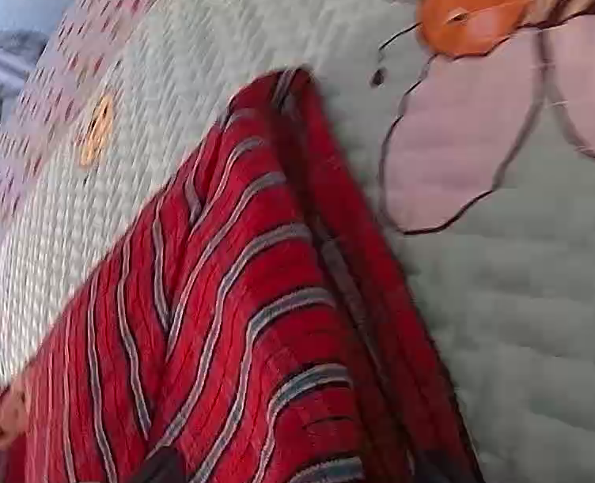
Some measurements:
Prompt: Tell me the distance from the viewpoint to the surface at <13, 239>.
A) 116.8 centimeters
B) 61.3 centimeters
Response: B) 61.3 centimeters

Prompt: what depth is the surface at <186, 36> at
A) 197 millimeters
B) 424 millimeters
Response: B) 424 millimeters

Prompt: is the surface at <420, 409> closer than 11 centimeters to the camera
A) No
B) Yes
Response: A) No

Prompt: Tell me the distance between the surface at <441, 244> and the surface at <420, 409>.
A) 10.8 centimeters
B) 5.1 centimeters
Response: B) 5.1 centimeters

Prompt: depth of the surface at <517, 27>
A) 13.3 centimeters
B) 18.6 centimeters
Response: B) 18.6 centimeters

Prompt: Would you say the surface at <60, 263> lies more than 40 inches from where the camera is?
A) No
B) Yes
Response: A) No

